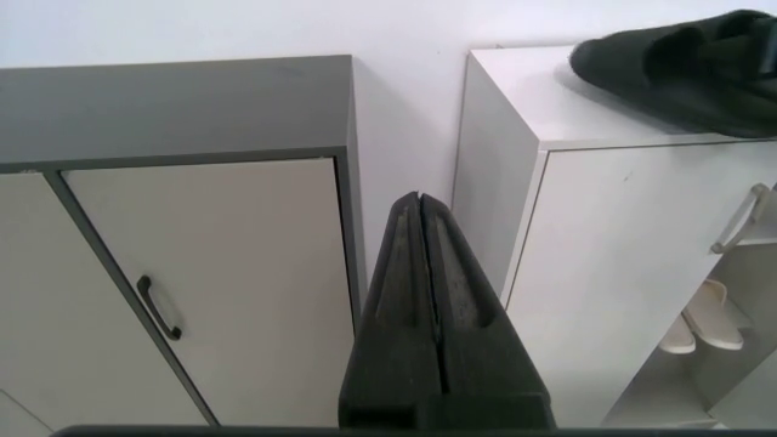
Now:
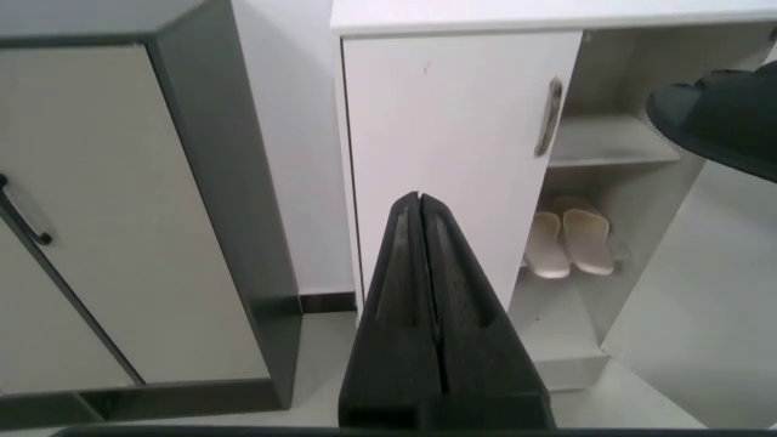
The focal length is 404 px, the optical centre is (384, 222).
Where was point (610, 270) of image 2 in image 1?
[740, 344]
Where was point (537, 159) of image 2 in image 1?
[710, 255]
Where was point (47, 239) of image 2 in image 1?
[178, 334]
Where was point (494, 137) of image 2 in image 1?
[674, 237]
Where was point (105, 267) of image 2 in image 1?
[227, 356]
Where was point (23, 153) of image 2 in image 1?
[175, 258]
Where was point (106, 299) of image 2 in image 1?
[219, 382]
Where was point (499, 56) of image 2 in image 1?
[708, 164]
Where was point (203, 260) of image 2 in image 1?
[333, 350]
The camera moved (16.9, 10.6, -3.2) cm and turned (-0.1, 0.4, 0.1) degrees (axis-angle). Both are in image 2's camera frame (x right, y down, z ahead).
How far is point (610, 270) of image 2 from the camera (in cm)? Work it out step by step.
Same point in image 1: (740, 344)
Lens distortion: small
Corrected for the turn = (740, 344) rotated by (0.1, -0.4, -0.1) degrees = (735, 342)
Disparity in x = 735 - 610 = 125 px
Pixels from centre = 735 - 384 = 351 px
Depth = (focal length * move right - pixels from centre * move ahead) / disparity = (404 * 16.9 - 351 * (-3.2)) / 125 = (6827.6 - (-1123.2)) / 125 = 7950.8 / 125 = 63.6 cm
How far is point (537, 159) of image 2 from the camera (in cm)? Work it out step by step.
Same point in image 1: (710, 255)
Lens distortion: small
Corrected for the turn = (710, 255) rotated by (0.1, -0.4, -0.1) degrees = (705, 254)
Disparity in x = 705 - 537 = 168 px
Pixels from centre = 705 - 384 = 321 px
Depth = (focal length * move right - pixels from centre * move ahead) / disparity = (404 * 16.9 - 321 * (-3.2)) / 168 = (6827.6 - (-1027.2)) / 168 = 7854.8 / 168 = 46.8 cm
